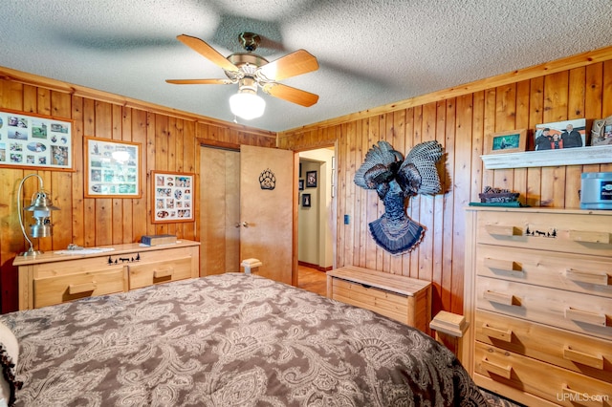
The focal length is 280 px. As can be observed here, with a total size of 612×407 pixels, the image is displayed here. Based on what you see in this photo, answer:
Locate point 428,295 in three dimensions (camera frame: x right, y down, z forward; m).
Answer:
(1.12, 0.84, 2.54)

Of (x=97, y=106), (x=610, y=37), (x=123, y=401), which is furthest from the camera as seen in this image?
(x=97, y=106)

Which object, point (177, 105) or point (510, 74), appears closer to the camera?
point (510, 74)

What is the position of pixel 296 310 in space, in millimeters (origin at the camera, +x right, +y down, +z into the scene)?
(-47, 556, 1454)

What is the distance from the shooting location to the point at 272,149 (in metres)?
3.89

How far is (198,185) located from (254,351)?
108 inches

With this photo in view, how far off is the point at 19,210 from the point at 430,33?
3.37m

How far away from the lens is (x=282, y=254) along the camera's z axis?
3.94 metres

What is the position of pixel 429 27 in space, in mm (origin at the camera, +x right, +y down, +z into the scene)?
(706, -1007, 1591)

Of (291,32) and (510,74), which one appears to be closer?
(291,32)

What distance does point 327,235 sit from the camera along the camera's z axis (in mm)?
5254

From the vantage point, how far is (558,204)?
6.47ft

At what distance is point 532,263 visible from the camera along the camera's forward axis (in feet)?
5.85

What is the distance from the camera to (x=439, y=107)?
257cm

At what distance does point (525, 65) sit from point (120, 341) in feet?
9.70

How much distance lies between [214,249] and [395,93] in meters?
2.84

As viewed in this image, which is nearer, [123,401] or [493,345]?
[123,401]

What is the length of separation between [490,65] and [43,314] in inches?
124

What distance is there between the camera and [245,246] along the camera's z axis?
12.0 feet

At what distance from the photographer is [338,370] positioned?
0.95 m

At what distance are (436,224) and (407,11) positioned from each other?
1769 mm

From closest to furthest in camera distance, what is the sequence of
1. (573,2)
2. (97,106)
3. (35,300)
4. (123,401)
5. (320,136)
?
(123,401) < (573,2) < (35,300) < (97,106) < (320,136)

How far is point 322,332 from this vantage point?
3.96ft
